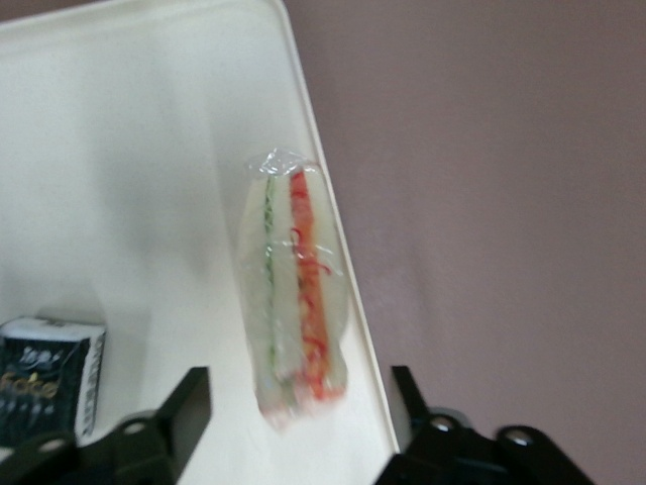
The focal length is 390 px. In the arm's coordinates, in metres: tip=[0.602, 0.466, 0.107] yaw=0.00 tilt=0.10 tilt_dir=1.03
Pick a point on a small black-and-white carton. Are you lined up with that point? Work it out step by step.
Small black-and-white carton: at (50, 379)
Going straight down, the gripper lands at: (304, 354)
Offset right in the picture ≈ -0.149 m
Offset up in the picture ≈ -0.026 m
Picture right, in the arm's axes = (cos(yaw), sin(yaw)) = (cos(0.00), sin(0.00)) = (1.000, 0.000)
Picture up, in the arm's axes = (-sin(yaw), cos(yaw)) = (0.000, 1.000)
Move = offset right × picture right + offset up × picture up = -0.149 × (1.000, 0.000) + (-0.026) × (0.000, 1.000) = (-0.149, -0.026) m
Goal = tip + move = (0.602, 0.466) + (-0.149, -0.026) = (0.453, 0.440) m
Length of the move = √((-0.149)² + (-0.026)²) = 0.151 m
Lined up (within 0.02 m)? 0.151 ≥ 0.02, so no
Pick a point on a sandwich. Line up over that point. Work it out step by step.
Sandwich: at (293, 293)
Going straight down, the gripper lands at: (304, 354)
Offset right in the picture ≈ -0.005 m
Offset up in the picture ≈ 0.027 m
Picture right, in the arm's axes = (cos(yaw), sin(yaw)) = (cos(0.00), sin(0.00)) = (1.000, 0.000)
Picture up, in the arm's axes = (-sin(yaw), cos(yaw)) = (0.000, 1.000)
Move = offset right × picture right + offset up × picture up = -0.005 × (1.000, 0.000) + 0.027 × (0.000, 1.000) = (-0.005, 0.027) m
Goal = tip + move = (0.602, 0.466) + (-0.005, 0.027) = (0.597, 0.493) m
Length of the move = √((-0.005)² + 0.027²) = 0.027 m
Already lined up (within 0.02 m)? 0.027 ≥ 0.02, so no
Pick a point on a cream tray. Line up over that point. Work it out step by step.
Cream tray: at (132, 152)
Going straight down, the gripper lands at: (304, 354)
Offset right in the picture ≈ -0.109 m
Offset up in the picture ≈ 0.111 m
Picture right, in the arm's axes = (cos(yaw), sin(yaw)) = (cos(0.00), sin(0.00)) = (1.000, 0.000)
Picture up, in the arm's axes = (-sin(yaw), cos(yaw)) = (0.000, 1.000)
Move = offset right × picture right + offset up × picture up = -0.109 × (1.000, 0.000) + 0.111 × (0.000, 1.000) = (-0.109, 0.111) m
Goal = tip + move = (0.602, 0.466) + (-0.109, 0.111) = (0.493, 0.577) m
Length of the move = √((-0.109)² + 0.111²) = 0.156 m
Already lined up (within 0.02 m)? 0.156 ≥ 0.02, so no
